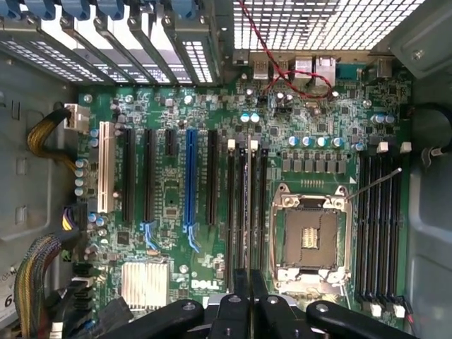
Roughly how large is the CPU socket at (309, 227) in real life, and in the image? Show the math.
True span ≈ 8.7 cm
Edges: (308, 286), (311, 194)
Span in pixels = √((311 - 308)² + (286 - 194)²) = 92 px
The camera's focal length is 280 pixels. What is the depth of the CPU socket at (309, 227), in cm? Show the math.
Depth = focal length · true span / span in pixels = 280 · 8.7 / 92 = 26.5 cm
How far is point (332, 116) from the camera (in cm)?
26.6
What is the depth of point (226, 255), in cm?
27.0
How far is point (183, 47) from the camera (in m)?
0.184
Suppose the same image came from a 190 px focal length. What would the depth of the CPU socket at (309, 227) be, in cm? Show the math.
Depth = focal length · true span / span in pixels = 190 · 8.7 / 92 = 18.0 cm
